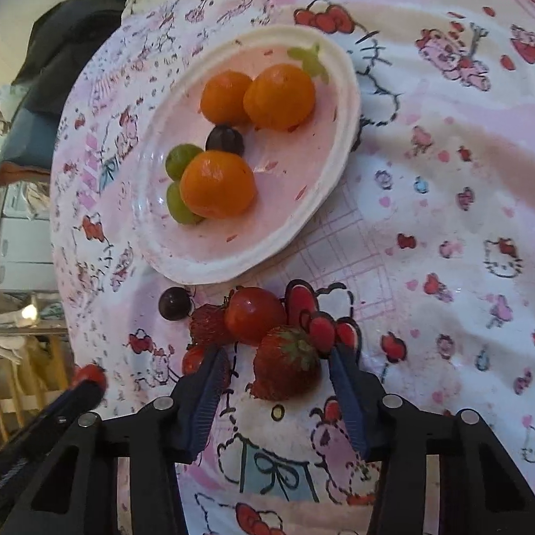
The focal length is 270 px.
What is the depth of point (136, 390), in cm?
22.0
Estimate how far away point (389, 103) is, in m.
0.103
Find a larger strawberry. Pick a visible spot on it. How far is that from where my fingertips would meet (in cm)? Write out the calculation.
Where the fingertips would meet: at (280, 357), depth ≈ 12.9 cm
Larger strawberry: at (287, 364), depth ≈ 11.4 cm
Forward = object depth - fingertip depth = 11.4 - 12.9 = -1.5 cm
Right of the fingertips ≈ 0.3 cm
Down from the fingertips ≈ -0.1 cm
Straight-line distance = √(forward² + right² + down²) = √((-1.5)² + 0.3² + (-0.1)²) = 1.5 cm
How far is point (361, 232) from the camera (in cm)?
12.1
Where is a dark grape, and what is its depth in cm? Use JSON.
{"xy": [175, 303], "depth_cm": 18.1}
